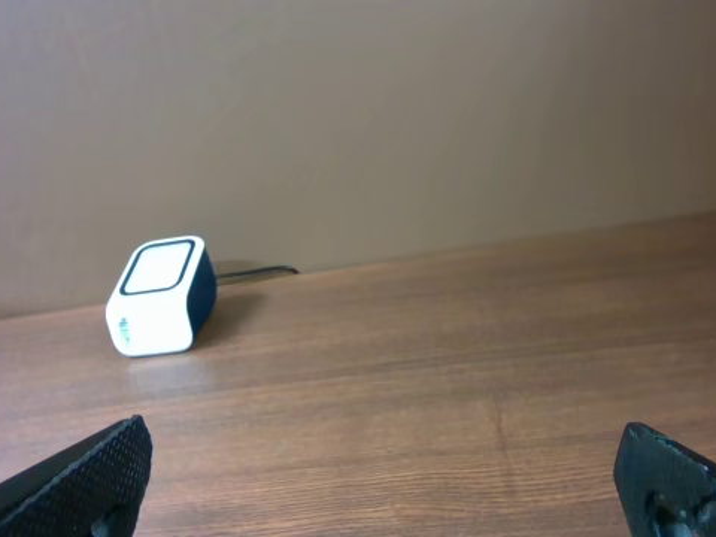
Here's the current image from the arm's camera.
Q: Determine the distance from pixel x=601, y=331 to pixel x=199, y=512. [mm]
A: around 349 mm
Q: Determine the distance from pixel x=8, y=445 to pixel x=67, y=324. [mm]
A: around 231 mm
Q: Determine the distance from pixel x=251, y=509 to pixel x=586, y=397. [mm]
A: around 248 mm
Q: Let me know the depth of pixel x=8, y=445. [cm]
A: around 43.0 cm
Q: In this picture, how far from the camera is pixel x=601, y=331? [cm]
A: around 41.5 cm
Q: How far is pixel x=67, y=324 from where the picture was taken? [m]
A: around 0.635 m
